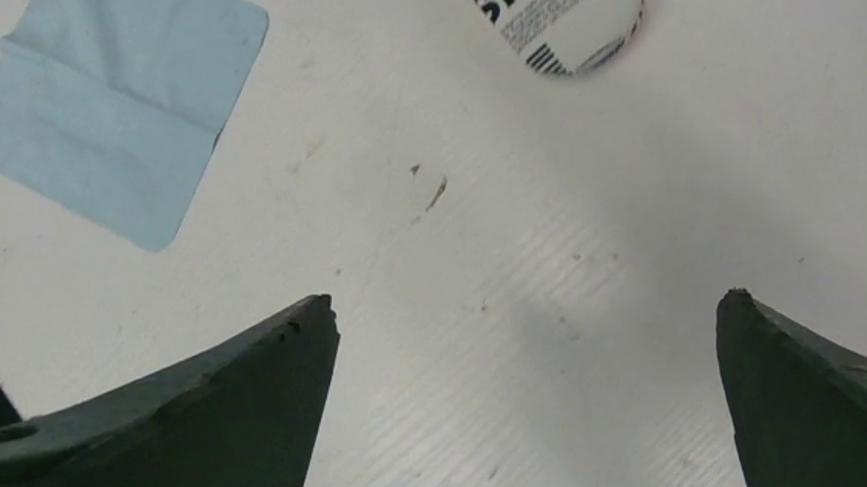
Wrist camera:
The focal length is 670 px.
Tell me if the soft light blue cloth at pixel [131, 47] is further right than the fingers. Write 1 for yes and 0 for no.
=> 0
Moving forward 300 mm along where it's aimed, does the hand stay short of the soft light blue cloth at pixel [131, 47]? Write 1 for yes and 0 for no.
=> 0
